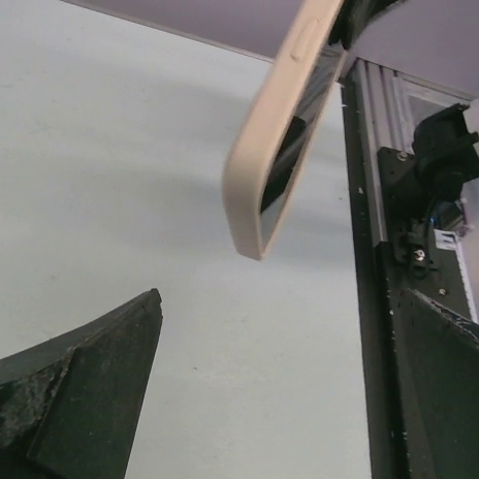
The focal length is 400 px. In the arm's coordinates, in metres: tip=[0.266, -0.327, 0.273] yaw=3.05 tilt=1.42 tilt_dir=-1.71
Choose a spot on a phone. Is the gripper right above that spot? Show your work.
Phone: at (268, 154)
Where the gripper would land: (196, 410)
Gap right in the image: about -0.017 m, ignoring height (the point only appears right of the landing spot because of the viewpoint)
Gap up in the image: about 0.022 m
Image right, in the arm's axes = (cos(yaw), sin(yaw)) = (cos(3.05), sin(3.05)) = (-0.996, 0.091)
Image up, in the arm's axes = (-sin(yaw), cos(yaw)) = (-0.091, -0.996)
Move = gap right * image right + gap up * image up = -0.017 * (-0.996, 0.091) + 0.022 * (-0.091, -0.996) = (0.015, -0.023) m
Goal = tip + move = (0.266, -0.327) + (0.015, -0.023) = (0.281, -0.350) m
Length of the move = sqrt(0.015^2 + (-0.023)^2) = 0.027 m
Lined up (within 0.02 m)? 0.027 >= 0.02, so no
